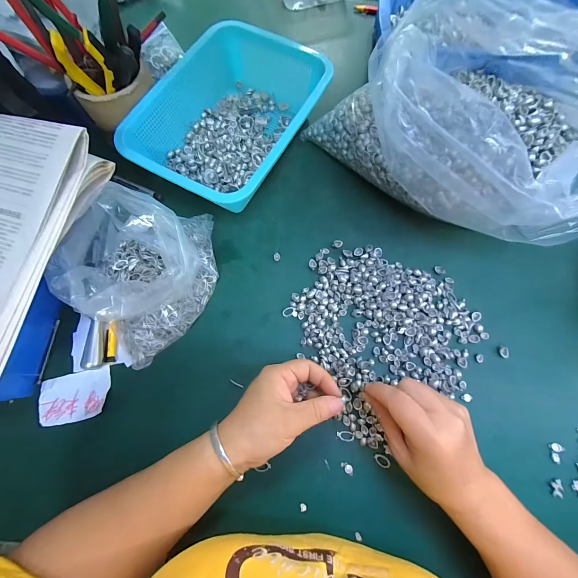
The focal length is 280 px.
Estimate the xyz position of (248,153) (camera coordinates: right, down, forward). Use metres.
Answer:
(-0.059, -0.197, 0.412)

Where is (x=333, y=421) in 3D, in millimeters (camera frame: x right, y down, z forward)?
(49, 146, 315)

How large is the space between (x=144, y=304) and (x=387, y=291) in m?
0.280

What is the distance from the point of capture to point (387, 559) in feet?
0.723

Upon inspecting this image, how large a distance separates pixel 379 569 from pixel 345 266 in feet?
0.937

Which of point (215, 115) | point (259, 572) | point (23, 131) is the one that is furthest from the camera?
point (215, 115)

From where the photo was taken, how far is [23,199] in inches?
10.46

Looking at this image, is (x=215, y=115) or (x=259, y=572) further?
(x=215, y=115)

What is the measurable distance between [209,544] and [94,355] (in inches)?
9.05

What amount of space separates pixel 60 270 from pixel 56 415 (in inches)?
6.33

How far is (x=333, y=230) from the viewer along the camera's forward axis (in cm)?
39.0

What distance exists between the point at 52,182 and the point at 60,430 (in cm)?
26.3

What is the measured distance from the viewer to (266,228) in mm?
390

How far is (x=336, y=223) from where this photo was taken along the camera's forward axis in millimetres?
393

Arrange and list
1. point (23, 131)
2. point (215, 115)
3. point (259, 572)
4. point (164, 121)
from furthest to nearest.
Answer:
1. point (215, 115)
2. point (164, 121)
3. point (23, 131)
4. point (259, 572)

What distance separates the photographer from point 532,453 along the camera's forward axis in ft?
1.004

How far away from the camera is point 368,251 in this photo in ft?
1.229

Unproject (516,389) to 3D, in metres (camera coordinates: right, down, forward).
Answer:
(0.261, 0.116, 0.327)

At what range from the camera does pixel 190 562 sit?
194mm

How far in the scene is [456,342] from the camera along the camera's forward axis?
343 mm

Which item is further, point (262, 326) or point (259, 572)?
point (262, 326)

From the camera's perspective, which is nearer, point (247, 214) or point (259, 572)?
point (259, 572)

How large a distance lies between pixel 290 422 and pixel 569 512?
11.99 inches
